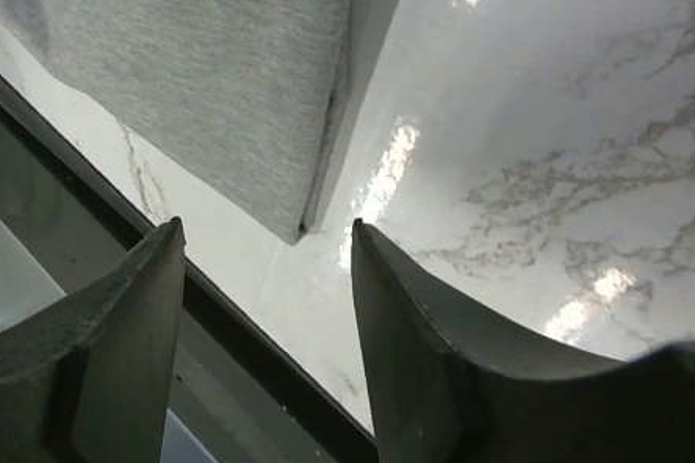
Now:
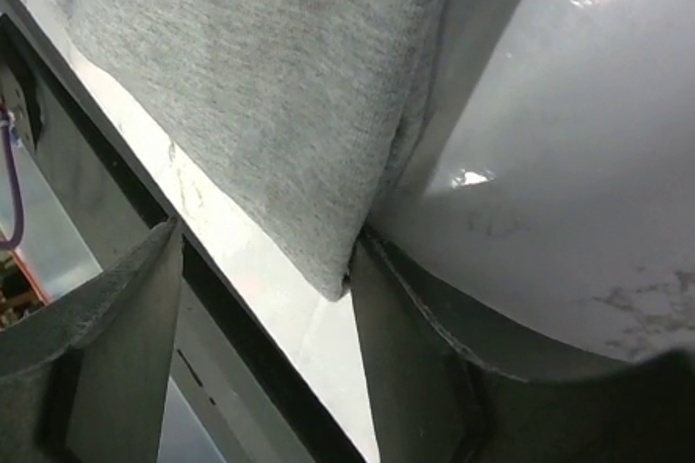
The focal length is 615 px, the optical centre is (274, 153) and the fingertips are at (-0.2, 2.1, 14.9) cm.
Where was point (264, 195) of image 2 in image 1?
[230, 170]
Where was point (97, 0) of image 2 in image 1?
[81, 33]
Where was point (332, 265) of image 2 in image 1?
[293, 210]
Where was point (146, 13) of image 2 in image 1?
[128, 39]
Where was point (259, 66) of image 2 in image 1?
[224, 69]
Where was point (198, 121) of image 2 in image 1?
[171, 120]
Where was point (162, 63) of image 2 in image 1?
[141, 77]
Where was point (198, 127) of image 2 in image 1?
[171, 125]
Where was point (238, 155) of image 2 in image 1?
[208, 141]
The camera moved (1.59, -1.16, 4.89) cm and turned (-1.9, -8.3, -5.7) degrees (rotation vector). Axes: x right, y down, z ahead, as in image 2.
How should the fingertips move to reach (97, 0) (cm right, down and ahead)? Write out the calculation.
Match in image 1: (81, 33)
Lens distortion: small
With the camera's turn undone = (81, 33) rotated by (1.9, 8.3, 5.7) degrees = (187, 2)
Parallax in x = 187 - 97 = 90 px
Pixels from centre = 187 - 274 = -87 px
Depth = (focal length * move right - pixels from centre * move ahead) / parallax = (615 * 1.59 - (-87) * 4.89) / 90 = (977.85 - (-425.43)) / 90 = 1403.28 / 90 = 15.6 cm
Right of the camera = (x - centre x) * depth / focal length = (97 - 274) * 15.6 / 615 = -4.5 cm
Down from the camera = (y - centre y) * depth / focal length = (0 - 153) * 15.6 / 615 = -3.9 cm
Offset = (right, down, depth) - fingertips = (-4.5, -3.9, 15.6) - (-0.2, 2.1, 14.9) = (-4.3, -6.0, 0.7) cm
Would closing now pinch that exact spot? no
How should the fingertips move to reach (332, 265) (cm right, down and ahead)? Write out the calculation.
Match in image 1: (293, 210)
Lens distortion: small
With the camera's turn undone = (293, 210) rotated by (1.9, 8.3, 5.7) degrees = (378, 196)
Parallax in y = 196 - 265 = -69 px
Pixels from centre = 196 - 153 = 43 px
Depth = (focal length * move down - pixels from centre * move ahead) / parallax = (615 * (-1.16) - 43 * 4.89) / (-69) = (-713.4 - 210.27) / (-69) = -923.67 / (-69) = 13.4 cm
Right of the camera = (x - centre x) * depth / focal length = (332 - 274) * 13.4 / 615 = 1.3 cm
Down from the camera = (y - centre y) * depth / focal length = (265 - 153) * 13.4 / 615 = 2.4 cm
Offset = (right, down, depth) - fingertips = (1.3, 2.4, 13.4) - (-0.2, 2.1, 14.9) = (1.5, 0.3, -1.5) cm
Would closing now pinch that exact spot? yes
